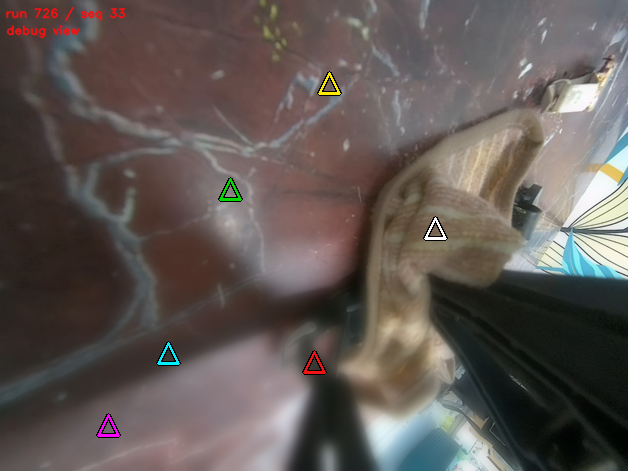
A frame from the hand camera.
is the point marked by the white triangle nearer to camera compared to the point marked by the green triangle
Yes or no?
no
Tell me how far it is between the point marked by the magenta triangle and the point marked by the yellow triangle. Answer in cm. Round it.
Roughly 11 cm in a straight line.
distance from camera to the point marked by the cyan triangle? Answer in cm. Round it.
It's roughly 8 cm from the lens.
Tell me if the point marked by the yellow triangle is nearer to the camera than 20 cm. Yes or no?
yes
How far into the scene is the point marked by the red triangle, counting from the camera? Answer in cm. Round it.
It's about 10 cm away.
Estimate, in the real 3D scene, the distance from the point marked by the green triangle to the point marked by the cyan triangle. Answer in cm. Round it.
Roughly 5 cm.
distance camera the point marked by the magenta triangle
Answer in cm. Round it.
The depth is 8 cm.
